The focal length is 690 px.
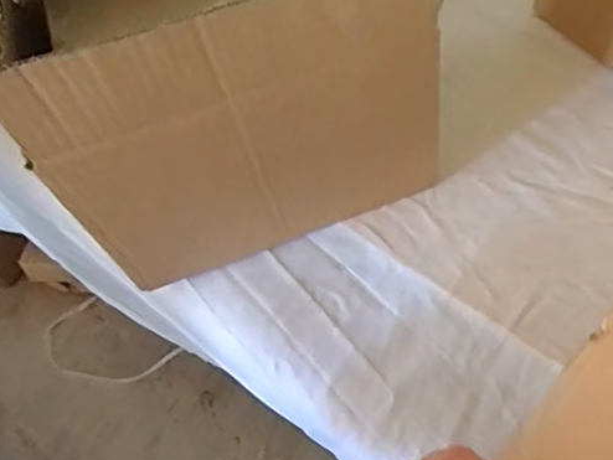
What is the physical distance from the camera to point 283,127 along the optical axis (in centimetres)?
41.8

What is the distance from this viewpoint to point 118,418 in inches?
46.92

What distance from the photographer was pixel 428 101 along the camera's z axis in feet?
1.424

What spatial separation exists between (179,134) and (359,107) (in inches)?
4.18

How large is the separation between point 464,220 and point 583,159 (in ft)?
0.364

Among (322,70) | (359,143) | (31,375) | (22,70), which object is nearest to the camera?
(22,70)

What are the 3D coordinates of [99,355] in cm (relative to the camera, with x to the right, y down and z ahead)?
(-35.1, 21.6, 125.3)

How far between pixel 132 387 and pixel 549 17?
92.3cm

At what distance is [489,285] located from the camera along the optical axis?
1.565 feet

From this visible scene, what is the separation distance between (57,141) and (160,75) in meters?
0.068

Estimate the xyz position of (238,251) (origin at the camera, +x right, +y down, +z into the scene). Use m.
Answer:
(-0.048, 0.015, 0.526)

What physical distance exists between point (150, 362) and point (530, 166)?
0.872 meters

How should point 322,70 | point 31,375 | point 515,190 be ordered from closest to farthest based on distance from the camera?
1. point 322,70
2. point 515,190
3. point 31,375

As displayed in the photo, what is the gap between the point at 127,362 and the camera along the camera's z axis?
123.8 cm

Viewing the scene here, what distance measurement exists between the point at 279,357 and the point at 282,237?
3.54 inches

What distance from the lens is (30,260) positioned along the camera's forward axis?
1224mm

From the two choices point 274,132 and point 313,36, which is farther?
point 274,132

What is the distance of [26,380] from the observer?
1.261m

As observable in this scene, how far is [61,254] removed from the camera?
3.088 feet

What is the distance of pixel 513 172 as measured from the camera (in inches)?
20.57

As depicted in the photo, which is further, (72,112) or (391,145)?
(391,145)

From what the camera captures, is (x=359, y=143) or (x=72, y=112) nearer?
(x=72, y=112)

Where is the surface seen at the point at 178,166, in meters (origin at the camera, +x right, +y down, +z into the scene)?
(-0.076, -0.039, 0.430)
